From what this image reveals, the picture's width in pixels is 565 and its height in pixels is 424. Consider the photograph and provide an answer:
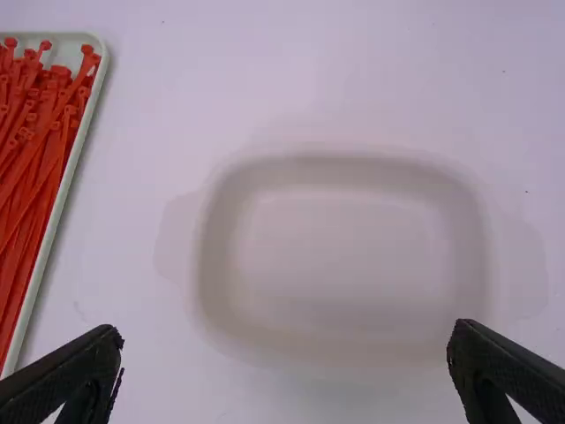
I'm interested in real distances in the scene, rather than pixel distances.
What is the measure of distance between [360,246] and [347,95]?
5.20 inches

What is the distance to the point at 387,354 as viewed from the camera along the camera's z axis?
22.9 centimetres

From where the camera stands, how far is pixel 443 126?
278mm

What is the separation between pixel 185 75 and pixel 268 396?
0.280 metres

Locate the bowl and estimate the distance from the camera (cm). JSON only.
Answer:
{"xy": [340, 256], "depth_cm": 25.4}

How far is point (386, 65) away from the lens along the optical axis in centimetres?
30.0

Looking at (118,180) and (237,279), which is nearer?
(237,279)

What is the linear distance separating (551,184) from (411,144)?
0.105 meters

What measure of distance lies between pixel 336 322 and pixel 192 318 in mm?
97

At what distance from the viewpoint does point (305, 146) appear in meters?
0.286

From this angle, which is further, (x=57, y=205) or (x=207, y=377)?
(x=57, y=205)

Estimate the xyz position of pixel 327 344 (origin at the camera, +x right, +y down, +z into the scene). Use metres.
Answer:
(0.030, 0.087, 0.235)

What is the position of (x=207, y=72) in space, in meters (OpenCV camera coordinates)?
(-0.070, -0.132, 0.319)

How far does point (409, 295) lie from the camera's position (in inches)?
9.46

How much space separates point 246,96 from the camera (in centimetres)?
30.7

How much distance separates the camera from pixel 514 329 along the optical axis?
0.230 metres

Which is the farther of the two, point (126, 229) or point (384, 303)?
point (126, 229)

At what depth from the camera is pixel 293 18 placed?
0.327 meters
